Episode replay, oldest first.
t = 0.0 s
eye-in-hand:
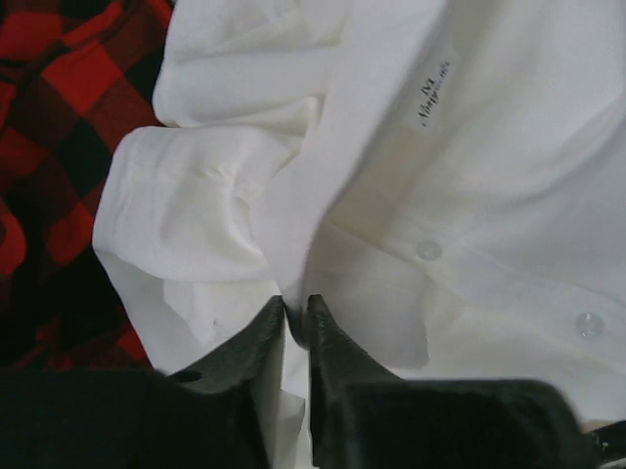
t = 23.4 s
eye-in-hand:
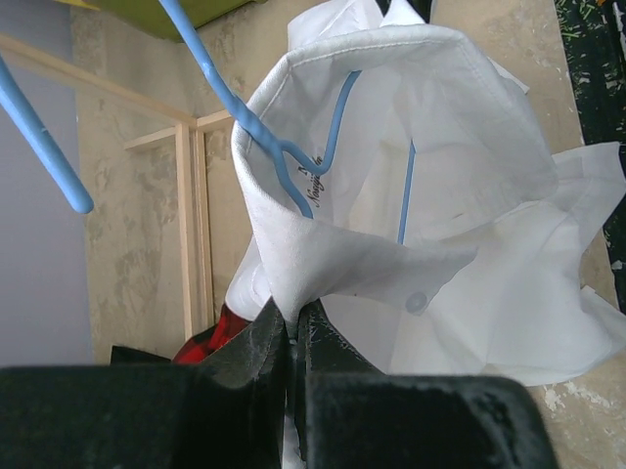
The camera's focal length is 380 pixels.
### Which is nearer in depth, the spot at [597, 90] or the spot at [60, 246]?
the spot at [597, 90]

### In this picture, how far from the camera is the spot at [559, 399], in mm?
approx. 331 millimeters

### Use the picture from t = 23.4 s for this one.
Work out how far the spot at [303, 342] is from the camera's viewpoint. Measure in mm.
approx. 94 millimeters

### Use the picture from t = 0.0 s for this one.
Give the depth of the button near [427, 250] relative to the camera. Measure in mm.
approx. 176 millimeters

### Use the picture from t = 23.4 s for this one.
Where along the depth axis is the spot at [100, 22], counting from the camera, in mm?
approx. 629 millimeters

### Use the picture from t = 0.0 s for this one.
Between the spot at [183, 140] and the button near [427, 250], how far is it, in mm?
approx. 123 millimeters

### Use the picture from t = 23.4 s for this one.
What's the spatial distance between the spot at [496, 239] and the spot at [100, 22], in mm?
approx. 702 millimeters

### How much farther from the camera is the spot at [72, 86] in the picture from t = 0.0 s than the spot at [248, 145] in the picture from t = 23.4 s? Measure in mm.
112 millimeters

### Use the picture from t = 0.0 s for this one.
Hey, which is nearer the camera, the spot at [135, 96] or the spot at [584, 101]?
the spot at [584, 101]

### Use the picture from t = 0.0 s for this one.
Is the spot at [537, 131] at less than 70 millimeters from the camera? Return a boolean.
false

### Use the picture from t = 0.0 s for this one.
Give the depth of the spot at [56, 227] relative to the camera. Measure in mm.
approx. 251 millimeters

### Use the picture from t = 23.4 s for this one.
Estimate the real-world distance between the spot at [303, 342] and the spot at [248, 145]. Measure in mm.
approx. 60 millimeters

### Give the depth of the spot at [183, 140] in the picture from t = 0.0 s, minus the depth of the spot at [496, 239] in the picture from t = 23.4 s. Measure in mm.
-146 millimeters

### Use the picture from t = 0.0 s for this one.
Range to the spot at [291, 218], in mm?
approx. 144 millimeters

